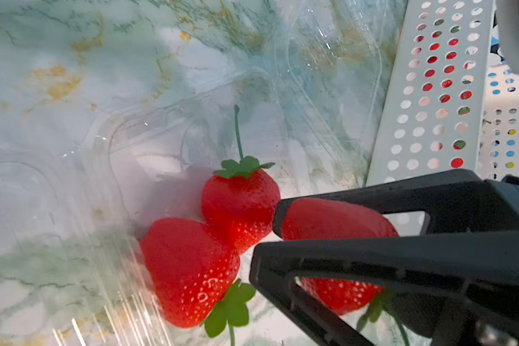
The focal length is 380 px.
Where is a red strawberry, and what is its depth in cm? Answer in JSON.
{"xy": [193, 262], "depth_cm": 15.3}
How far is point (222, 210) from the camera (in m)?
0.173
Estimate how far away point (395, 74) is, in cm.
37.0
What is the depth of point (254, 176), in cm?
18.1
